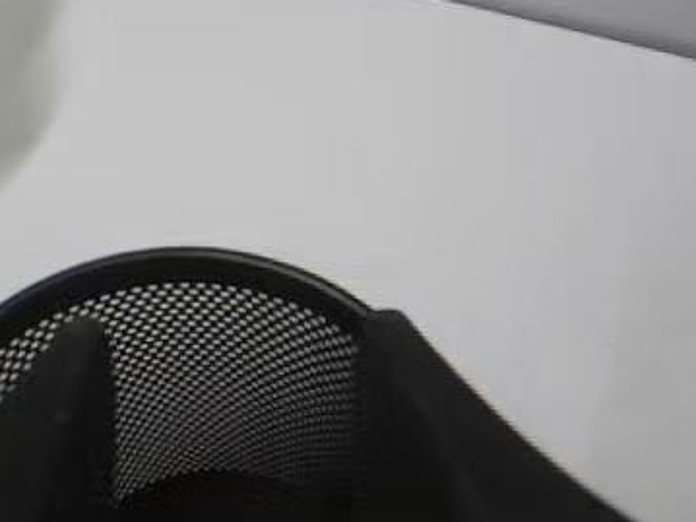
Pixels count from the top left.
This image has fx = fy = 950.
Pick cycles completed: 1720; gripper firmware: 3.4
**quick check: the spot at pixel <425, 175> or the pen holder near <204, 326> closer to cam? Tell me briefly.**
The pen holder near <204, 326> is the nearer one.

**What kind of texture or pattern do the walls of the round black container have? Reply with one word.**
Mesh

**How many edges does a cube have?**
12 edges

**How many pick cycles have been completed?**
1720 cycles

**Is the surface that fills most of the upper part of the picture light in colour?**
Yes, it is light.

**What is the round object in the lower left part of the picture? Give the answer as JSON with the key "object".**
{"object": "black mesh cup"}

